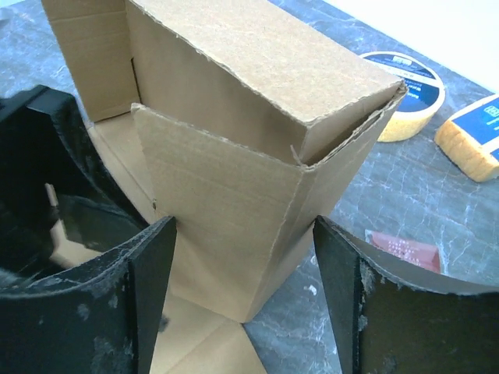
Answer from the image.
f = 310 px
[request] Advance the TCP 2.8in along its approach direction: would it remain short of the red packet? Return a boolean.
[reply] False
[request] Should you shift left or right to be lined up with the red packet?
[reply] Right
